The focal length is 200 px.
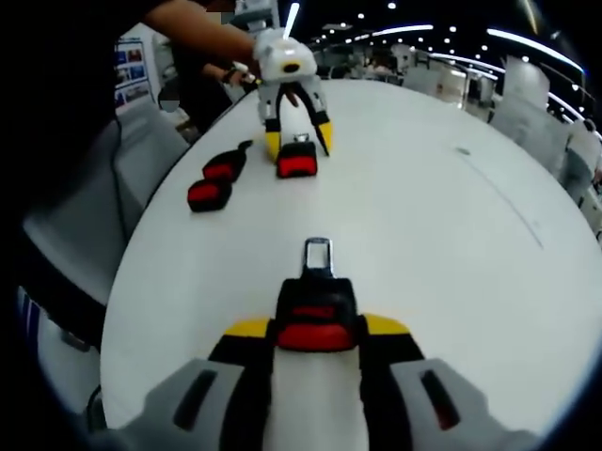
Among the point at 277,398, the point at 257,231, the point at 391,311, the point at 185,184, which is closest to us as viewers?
the point at 277,398

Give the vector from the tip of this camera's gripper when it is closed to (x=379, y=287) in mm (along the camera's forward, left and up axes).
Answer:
(15, -51, 18)

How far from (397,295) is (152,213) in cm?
33.0

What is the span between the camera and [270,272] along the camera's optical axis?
0.159 metres

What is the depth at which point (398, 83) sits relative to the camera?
367.0 cm

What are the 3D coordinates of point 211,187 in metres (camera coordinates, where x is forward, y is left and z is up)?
(0.200, 0.108, 0.049)

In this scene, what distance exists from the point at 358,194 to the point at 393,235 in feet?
0.221

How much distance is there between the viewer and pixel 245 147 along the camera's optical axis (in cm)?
33.4

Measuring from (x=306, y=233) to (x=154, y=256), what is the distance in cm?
17.7

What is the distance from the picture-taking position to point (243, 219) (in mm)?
205

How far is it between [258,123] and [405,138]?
361 mm

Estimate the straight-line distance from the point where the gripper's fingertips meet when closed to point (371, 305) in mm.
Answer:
43

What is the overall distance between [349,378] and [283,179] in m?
0.226

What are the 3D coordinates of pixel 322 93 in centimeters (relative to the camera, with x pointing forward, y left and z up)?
(23.9, -2.1, 20.1)

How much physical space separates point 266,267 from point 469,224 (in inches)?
8.80

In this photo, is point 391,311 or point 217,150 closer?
point 391,311

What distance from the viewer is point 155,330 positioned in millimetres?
121

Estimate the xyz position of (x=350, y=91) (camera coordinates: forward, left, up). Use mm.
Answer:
(759, -202, 661)

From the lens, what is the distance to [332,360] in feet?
0.356

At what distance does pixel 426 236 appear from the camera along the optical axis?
0.552ft

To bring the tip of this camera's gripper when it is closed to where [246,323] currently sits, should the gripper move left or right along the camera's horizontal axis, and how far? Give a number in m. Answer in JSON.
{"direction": "left", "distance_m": 0.035}

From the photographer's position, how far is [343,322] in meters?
0.100

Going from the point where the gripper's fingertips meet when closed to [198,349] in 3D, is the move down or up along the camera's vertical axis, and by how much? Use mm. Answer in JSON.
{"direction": "down", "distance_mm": 28}

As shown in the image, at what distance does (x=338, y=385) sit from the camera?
3.79 inches

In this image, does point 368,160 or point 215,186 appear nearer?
point 215,186

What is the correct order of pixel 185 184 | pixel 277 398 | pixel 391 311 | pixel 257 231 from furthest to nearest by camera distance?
pixel 185 184 → pixel 257 231 → pixel 391 311 → pixel 277 398

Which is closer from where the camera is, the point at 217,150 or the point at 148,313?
the point at 148,313
